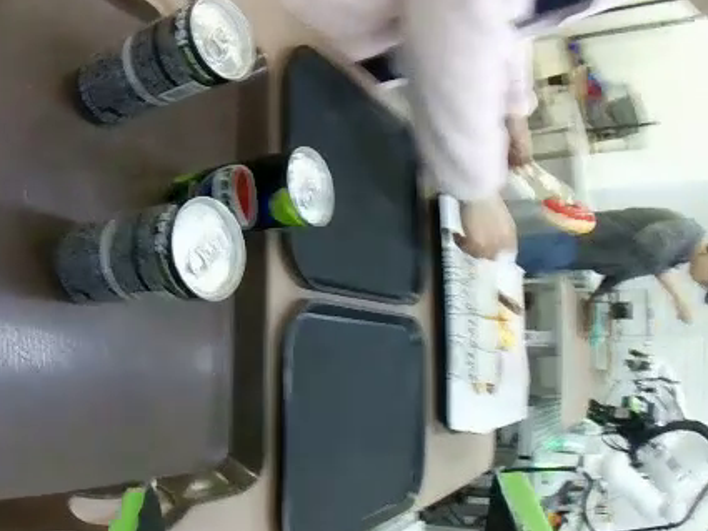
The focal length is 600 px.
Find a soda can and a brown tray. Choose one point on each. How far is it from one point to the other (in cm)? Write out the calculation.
Soda can: pixel (294, 180), depth: about 37.7 cm
Brown tray: pixel (65, 400), depth: about 36.4 cm
Offset in the image plane: about 20.1 cm
Depth offset = 37.7 - 36.4 = 1.3 cm
Straight-line distance = sqrt(offset in the image plane^2 + depth offset^2) = sqrt(20.1^2 + 1.3^2) = 20.1 cm
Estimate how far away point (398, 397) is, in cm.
75.4
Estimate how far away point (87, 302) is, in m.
0.36
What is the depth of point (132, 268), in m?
0.31
